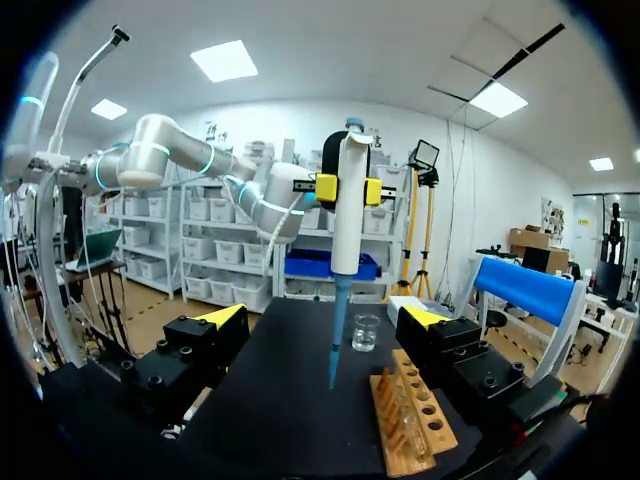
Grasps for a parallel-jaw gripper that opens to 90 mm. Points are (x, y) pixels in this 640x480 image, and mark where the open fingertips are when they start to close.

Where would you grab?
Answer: [[349, 327], [381, 331]]

